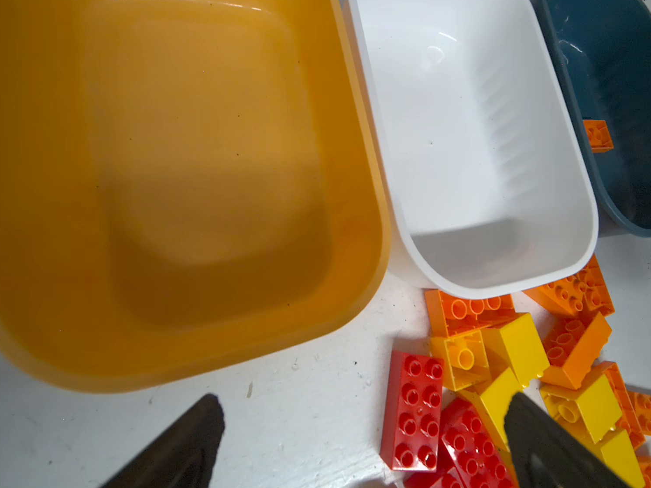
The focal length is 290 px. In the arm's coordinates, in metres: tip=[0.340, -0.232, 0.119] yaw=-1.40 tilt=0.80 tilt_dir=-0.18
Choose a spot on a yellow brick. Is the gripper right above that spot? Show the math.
Yellow brick: pixel (513, 342)
Where the gripper would land: (308, 365)
Error right in the image ≈ 0.138 m
Error up in the image ≈ 0.013 m
Image right, in the arm's axes = (cos(yaw), sin(yaw)) = (cos(-1.40), sin(-1.40)) = (0.170, -0.985)
Image up, in the arm's axes = (-sin(yaw), cos(yaw)) = (0.985, 0.170)
Move = error right × image right + error up × image up = 0.138 × (0.170, -0.985) + 0.013 × (0.985, 0.170) = (0.036, -0.134) m
Goal = tip + move = (0.340, -0.232) + (0.036, -0.134) = (0.376, -0.366) m
Length of the move = √(0.036² + (-0.134)²) = 0.139 m
Lined up (within 0.02 m)? 0.139 ≥ 0.02, so no
